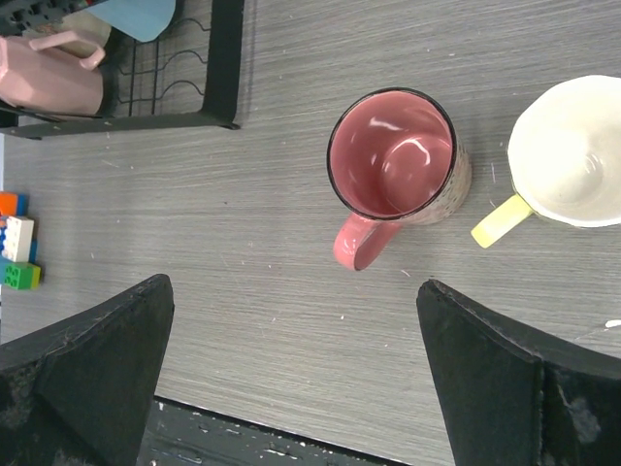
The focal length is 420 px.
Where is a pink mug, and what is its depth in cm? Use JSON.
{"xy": [43, 80], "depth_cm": 46.3}
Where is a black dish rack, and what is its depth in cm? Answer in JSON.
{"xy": [163, 94], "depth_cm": 49.6}
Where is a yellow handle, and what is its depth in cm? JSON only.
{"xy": [514, 211], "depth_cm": 25.5}
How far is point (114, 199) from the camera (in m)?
0.558
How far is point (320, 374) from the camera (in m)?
0.423
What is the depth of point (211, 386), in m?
0.485
